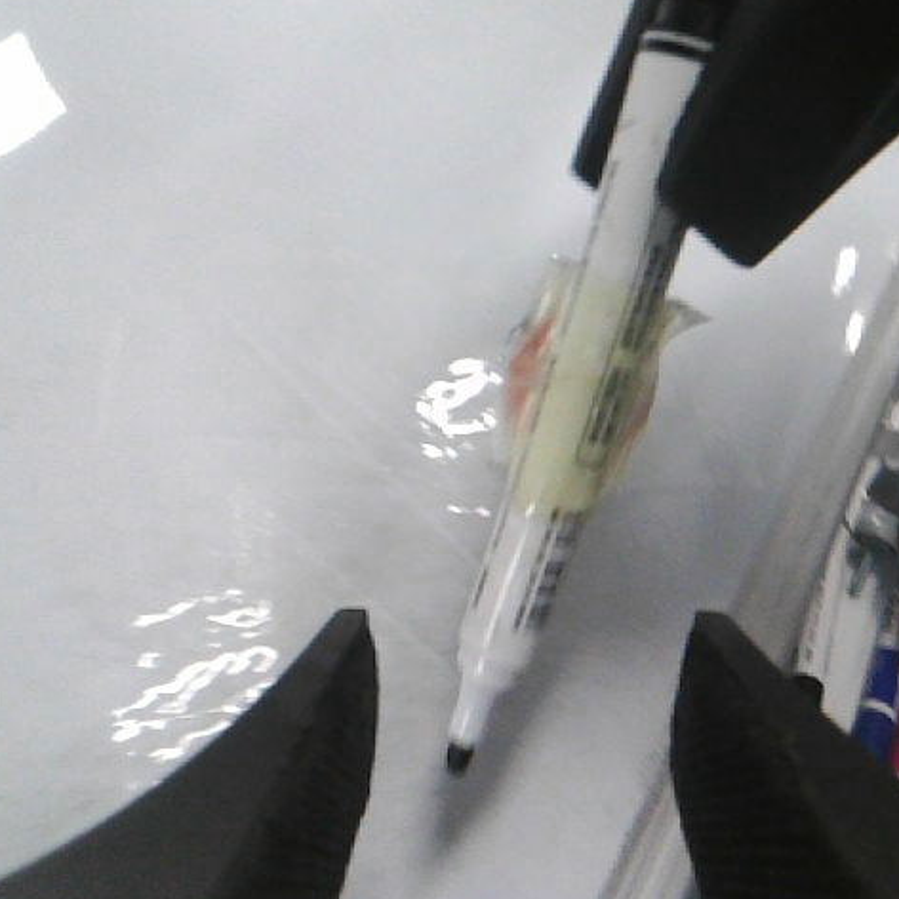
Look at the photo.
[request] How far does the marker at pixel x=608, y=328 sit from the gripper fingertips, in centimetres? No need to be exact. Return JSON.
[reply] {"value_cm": 6}
